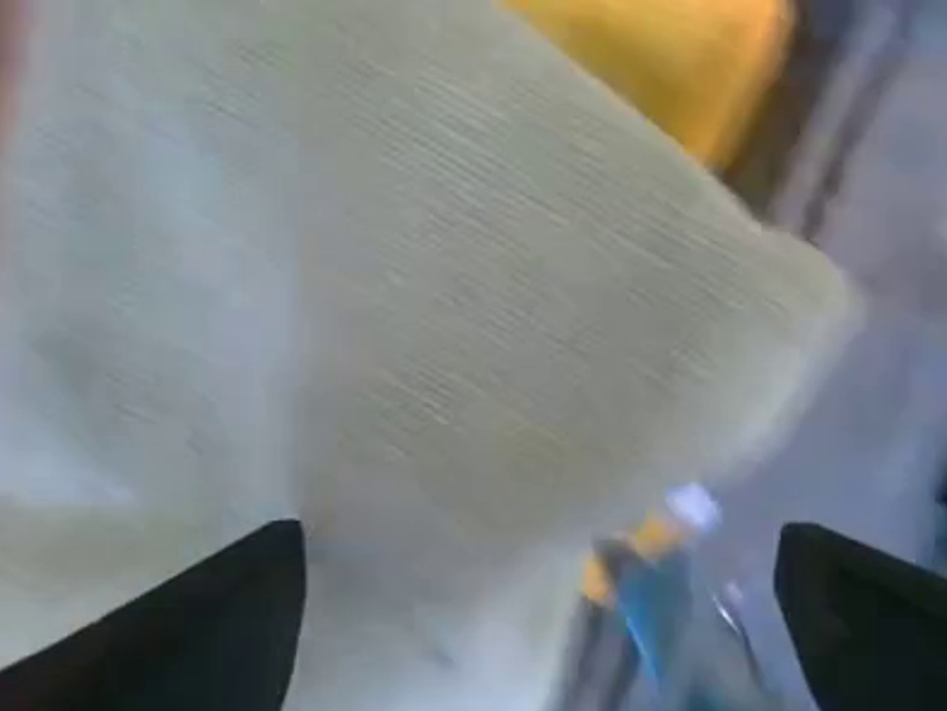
- Tell me how to nudge the arm so it's aiming right at the sage towel located at x=333, y=362. Use m. Positive means right and down.
= [-0.029, -0.023]
- Would a 0.04m advance of the TCP along its approach vector fall short of the sage towel located at x=333, y=362? Write 1 for yes and 0 for no.
= 0
